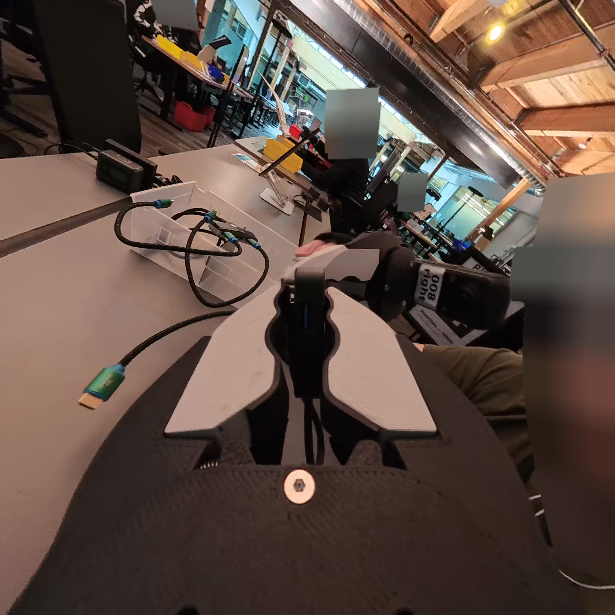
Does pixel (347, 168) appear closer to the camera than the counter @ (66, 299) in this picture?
No.
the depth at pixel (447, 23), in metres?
3.80 m or so.
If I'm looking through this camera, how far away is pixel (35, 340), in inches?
Pixel (35, 340) sits about 11 in away.
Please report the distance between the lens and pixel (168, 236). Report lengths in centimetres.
Maybe 44 cm.
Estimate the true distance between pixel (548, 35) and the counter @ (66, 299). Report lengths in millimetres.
The distance is about 5862 mm.
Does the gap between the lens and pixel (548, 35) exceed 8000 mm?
No.
